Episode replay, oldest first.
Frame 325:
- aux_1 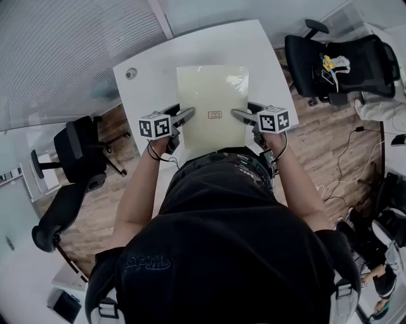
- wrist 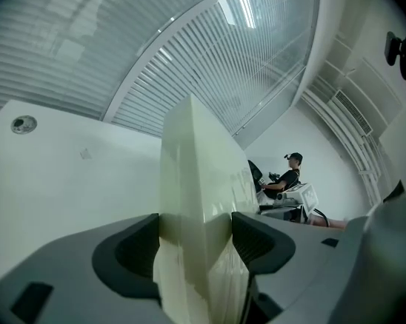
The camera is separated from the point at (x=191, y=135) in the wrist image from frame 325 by 4 inches.
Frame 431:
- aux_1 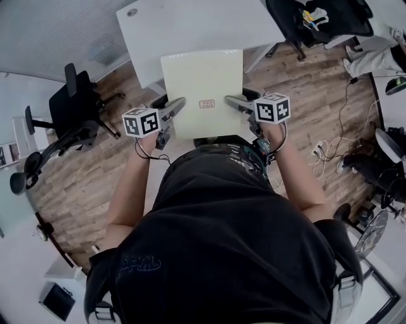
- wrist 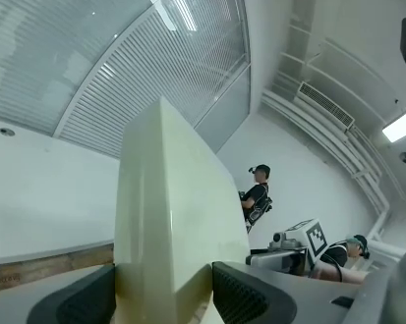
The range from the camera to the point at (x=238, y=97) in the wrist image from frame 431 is 77 inches.
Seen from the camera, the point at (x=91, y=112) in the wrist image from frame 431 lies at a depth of 26 inches.
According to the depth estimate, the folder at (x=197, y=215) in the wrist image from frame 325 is 3 inches from the camera.
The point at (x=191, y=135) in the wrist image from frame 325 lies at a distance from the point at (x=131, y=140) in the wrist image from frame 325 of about 14 inches.
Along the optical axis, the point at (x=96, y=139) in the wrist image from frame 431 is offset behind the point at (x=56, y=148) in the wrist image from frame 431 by 12 inches.
